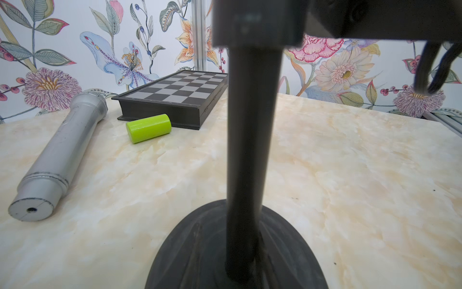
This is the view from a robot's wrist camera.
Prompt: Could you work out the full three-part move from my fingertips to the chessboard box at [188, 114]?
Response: left by 68mm, up by 0mm, forward by 202mm

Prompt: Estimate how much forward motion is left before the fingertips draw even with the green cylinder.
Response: around 152mm

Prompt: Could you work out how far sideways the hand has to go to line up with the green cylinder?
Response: left by 119mm

